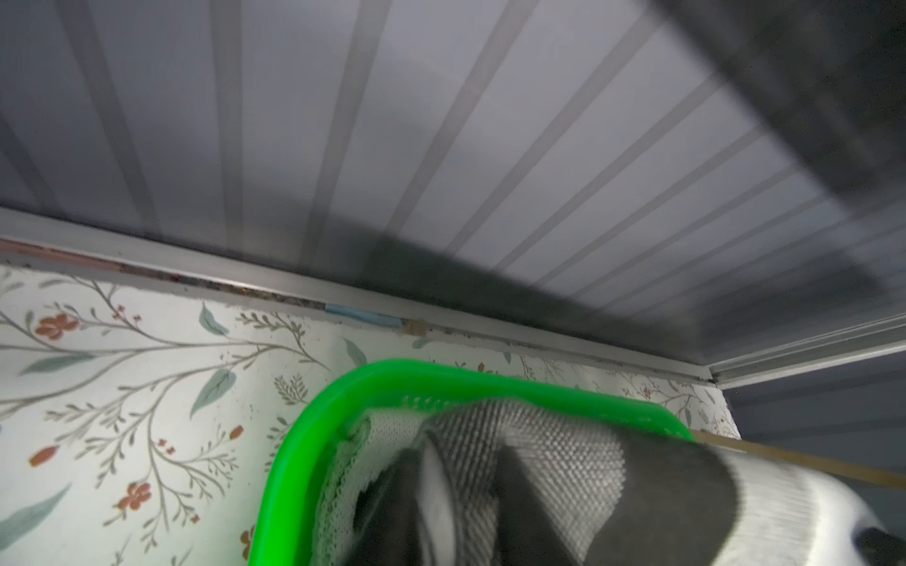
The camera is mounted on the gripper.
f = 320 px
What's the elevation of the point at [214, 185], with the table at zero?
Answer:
0.067 metres
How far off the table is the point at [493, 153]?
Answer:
0.172 metres
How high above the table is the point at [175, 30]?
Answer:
0.160 metres
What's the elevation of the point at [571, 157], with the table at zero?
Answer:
0.193 metres
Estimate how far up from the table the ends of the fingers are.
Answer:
0.182 metres
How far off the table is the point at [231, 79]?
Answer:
0.148 metres
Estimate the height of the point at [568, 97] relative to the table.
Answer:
0.219 metres
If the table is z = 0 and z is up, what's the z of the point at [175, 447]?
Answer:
0.000 metres
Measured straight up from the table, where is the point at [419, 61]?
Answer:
0.198 metres
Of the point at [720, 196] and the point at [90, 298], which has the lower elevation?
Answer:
The point at [90, 298]
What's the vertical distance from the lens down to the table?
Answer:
0.276 metres
